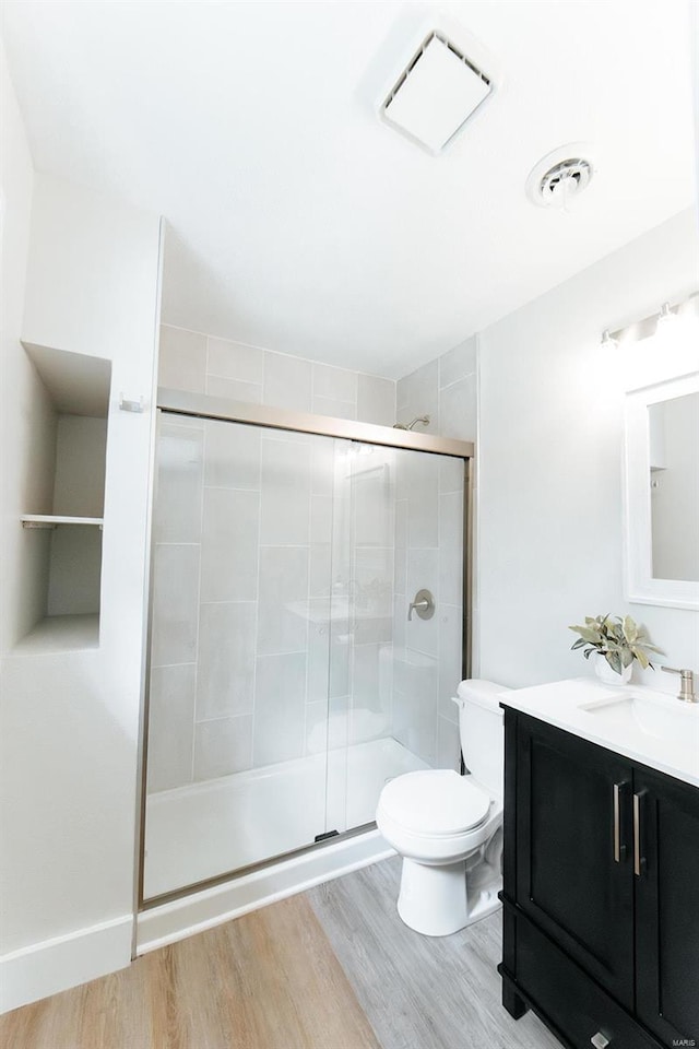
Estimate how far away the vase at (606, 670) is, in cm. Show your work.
Opposite edges: (593, 666), (632, 678)
Actual size ≈ 13.8 cm
Apparent size = √((632 - 593)² + (678 - 666)²) = 41 px
Focal length ≈ 440 px
Depth = focal length × actual size / apparent size = 440 × 13.8 / 41 = 148.1 cm
